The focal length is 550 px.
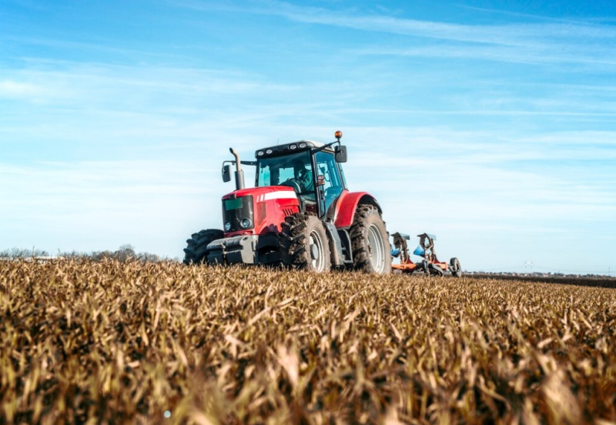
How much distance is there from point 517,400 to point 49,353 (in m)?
1.80

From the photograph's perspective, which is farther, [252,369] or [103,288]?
[103,288]

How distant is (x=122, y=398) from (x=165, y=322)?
1164 mm

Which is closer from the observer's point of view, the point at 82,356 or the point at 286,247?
the point at 82,356

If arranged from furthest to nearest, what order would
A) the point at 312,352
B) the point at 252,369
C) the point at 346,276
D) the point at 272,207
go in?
the point at 272,207, the point at 346,276, the point at 312,352, the point at 252,369

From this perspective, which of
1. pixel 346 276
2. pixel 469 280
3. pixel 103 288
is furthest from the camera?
pixel 469 280

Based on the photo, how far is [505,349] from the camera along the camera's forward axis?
2.85 m

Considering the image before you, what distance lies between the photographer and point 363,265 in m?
9.94

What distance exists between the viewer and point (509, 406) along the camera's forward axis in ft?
5.52

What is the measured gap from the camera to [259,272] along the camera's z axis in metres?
6.62

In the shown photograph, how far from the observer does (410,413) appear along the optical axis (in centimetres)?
166

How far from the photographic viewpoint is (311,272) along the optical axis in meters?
7.39

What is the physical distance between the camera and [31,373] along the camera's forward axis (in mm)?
1836

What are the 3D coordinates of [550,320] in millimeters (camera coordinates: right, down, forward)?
(1702, 760, 3852)

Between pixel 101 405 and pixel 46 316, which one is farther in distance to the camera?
pixel 46 316

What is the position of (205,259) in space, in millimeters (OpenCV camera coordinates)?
(-1739, 801, 9273)

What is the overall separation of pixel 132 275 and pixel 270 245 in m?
4.12

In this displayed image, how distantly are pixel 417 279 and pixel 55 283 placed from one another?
20.1ft

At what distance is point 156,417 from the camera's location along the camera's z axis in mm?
1391

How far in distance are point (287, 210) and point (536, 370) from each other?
23.7 feet

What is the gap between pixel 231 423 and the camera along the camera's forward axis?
155 centimetres

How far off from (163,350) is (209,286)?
7.50ft

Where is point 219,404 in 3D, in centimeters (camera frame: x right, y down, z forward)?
(-20, 44, 126)
